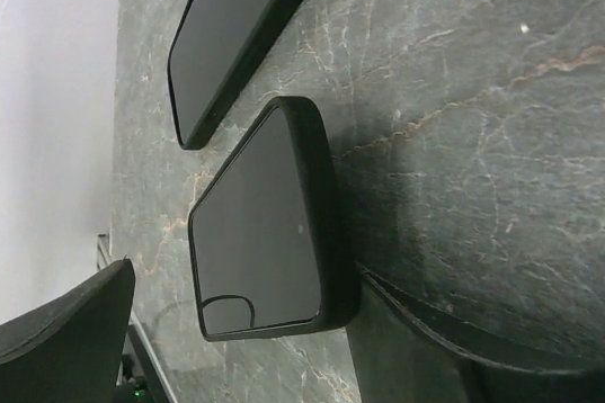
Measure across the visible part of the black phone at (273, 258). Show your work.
Real size ≈ 7.4 cm
Edges: (255, 121), (283, 334)
Size in the image = sqrt((283 - 255)^2 + (334 - 121)^2) = 215 px
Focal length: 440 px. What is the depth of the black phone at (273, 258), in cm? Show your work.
Depth = focal length * real size / size in the image = 440 * 7.4 / 215 = 15.1 cm
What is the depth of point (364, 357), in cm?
12.1
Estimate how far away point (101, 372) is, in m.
0.115
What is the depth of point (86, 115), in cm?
56.5
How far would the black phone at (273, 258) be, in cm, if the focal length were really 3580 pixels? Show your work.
Depth = focal length * real size / size in the image = 3580 * 7.4 / 215 = 123.2 cm
